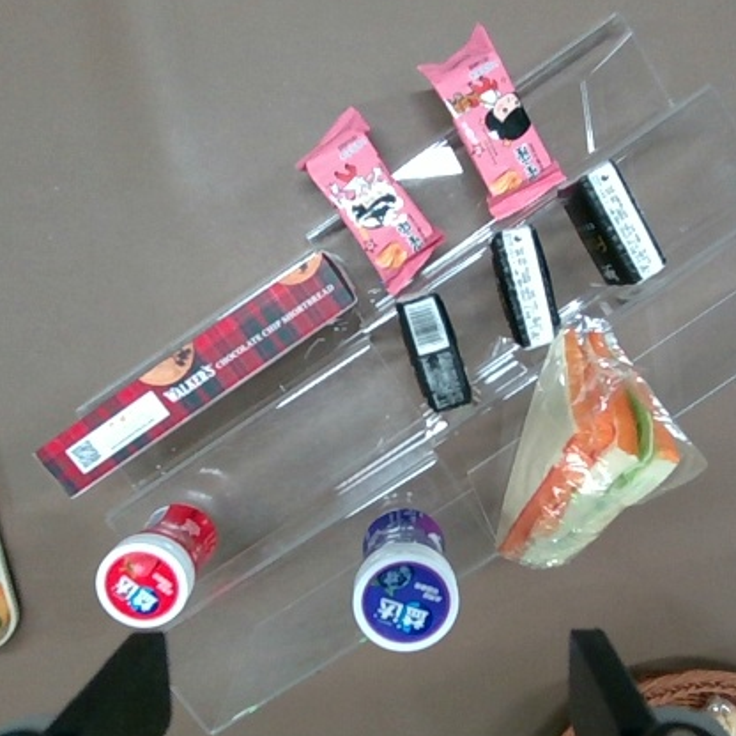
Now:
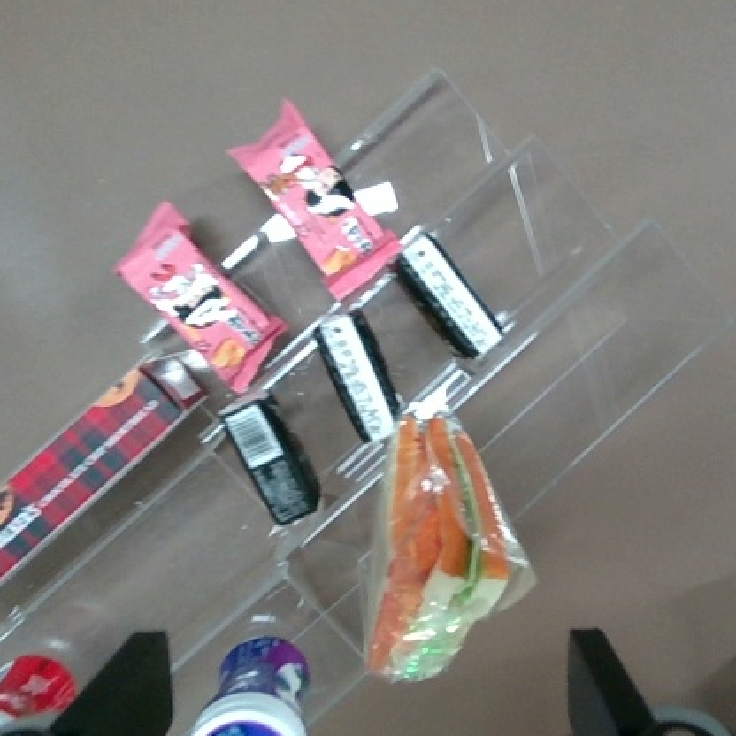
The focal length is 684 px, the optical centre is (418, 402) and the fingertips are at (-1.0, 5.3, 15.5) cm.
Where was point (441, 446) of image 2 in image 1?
[604, 354]
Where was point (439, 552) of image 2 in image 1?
[615, 433]
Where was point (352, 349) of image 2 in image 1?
[528, 258]
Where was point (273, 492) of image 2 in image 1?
[435, 380]
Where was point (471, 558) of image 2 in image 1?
[645, 441]
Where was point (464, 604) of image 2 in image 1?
[628, 483]
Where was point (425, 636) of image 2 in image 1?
[577, 513]
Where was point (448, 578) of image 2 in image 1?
[623, 456]
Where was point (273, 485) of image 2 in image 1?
[436, 374]
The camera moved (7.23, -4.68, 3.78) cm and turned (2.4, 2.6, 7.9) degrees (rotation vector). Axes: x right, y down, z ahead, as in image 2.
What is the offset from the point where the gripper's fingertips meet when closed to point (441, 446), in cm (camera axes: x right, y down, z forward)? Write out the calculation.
In image 1: (604, 354)
Lens distortion: small
With the camera's turn undone = (604, 354) rotated by (-2.4, -2.6, -7.9) degrees = (564, 360)
Parallax in x = 564 − 441 = 123 px
Pixels from centre = 564 − 418 = 146 px
Depth = (focal length × move right − pixels from centre × move ahead) / parallax = (684 × 7.23 − 146 × 3.78) / 123 = (4945.32 − 551.88) / 123 = 4393.44 / 123 = 35.7 cm
Right of the camera = (x − centre x) × depth / focal length = (441 − 418) × 35.7 / 684 = 1.2 cm
Down from the camera = (y − centre y) × depth / focal length = (446 − 402) × 35.7 / 684 = 2.3 cm
From the fingertips = (right, down, depth) − fingertips = (1.2, 2.3, 35.7) − (-1.0, 5.3, 15.5) = (2.2, -3.0, 20.2) cm
Between the fingers? no
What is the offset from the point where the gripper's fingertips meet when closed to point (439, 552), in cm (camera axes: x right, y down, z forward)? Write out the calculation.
In image 1: (615, 433)
Lens distortion: small
With the camera's turn undone = (615, 433) rotated by (-2.4, -2.6, -7.9) degrees = (587, 436)
Parallax in x = 587 − 439 = 148 px
Pixels from centre = 587 − 418 = 169 px
Depth = (focal length × move right − pixels from centre × move ahead) / parallax = (684 × 7.23 − 169 × 3.78) / 148 = (4945.32 − 638.82) / 148 = 4306.5 / 148 = 29.1 cm
Right of the camera = (x − centre x) × depth / focal length = (439 − 418) × 29.1 / 684 = 0.9 cm
Down from the camera = (y − centre y) × depth / focal length = (552 − 402) × 29.1 / 684 = 6.4 cm
From the fingertips = (right, down, depth) − fingertips = (0.9, 6.4, 29.1) − (-1.0, 5.3, 15.5) = (1.9, 1.1, 13.6) cm
Between the fingers? no
